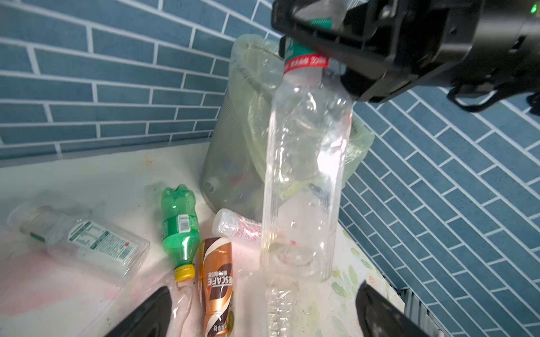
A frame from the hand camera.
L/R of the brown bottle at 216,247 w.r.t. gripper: Left
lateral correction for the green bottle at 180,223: Left
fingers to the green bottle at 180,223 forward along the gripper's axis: 20.2 cm
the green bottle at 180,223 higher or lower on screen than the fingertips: Higher
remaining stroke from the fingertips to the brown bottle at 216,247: 18.8 cm
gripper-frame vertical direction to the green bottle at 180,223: Down
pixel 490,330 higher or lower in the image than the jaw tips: Lower
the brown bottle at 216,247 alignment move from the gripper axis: 7.7 cm left, 15.2 cm down
